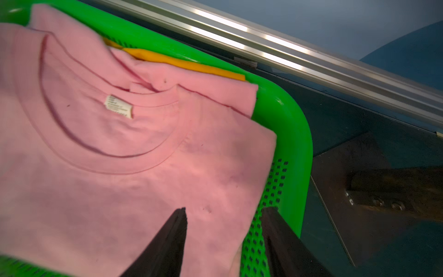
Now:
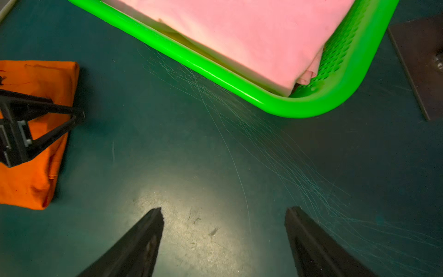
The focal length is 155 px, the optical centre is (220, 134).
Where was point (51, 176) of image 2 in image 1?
out of view
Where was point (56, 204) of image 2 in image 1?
out of view
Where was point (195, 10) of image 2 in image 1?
[69, 226]
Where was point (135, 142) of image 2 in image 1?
out of view
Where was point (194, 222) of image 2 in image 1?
out of view
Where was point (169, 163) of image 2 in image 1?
out of view
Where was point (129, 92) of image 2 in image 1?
out of view
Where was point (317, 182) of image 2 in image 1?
out of view
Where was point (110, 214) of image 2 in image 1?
out of view
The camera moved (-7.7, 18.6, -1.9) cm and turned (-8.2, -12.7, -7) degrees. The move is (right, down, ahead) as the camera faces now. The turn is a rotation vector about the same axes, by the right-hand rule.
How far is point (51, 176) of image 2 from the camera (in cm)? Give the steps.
Match in image 1: out of view, so can't triangulate
Depth by eye ≈ 23.0 cm
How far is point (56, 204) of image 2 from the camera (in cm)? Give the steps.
Match in image 1: out of view, so can't triangulate
Depth by eye ≈ 23.7 cm
